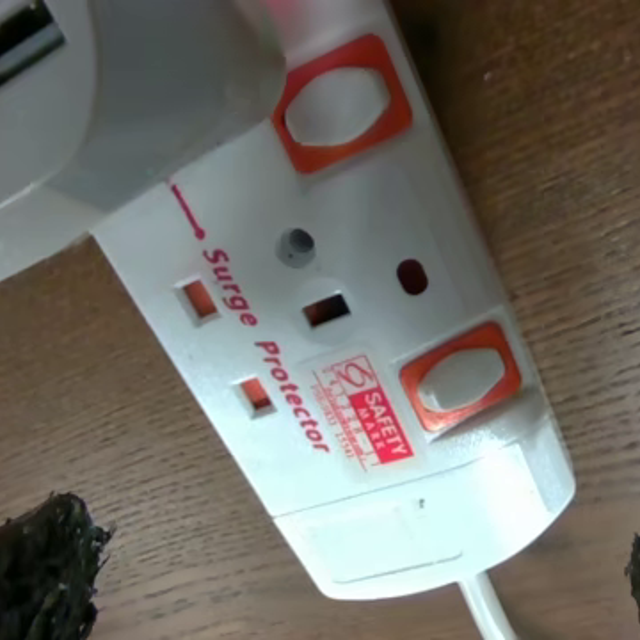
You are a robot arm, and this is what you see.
Query: Is the white adapter at <20, 123> on the gripper's right or left side? Tell me briefly.
Result: Compared with the jaws, the white adapter at <20, 123> is off to the left.
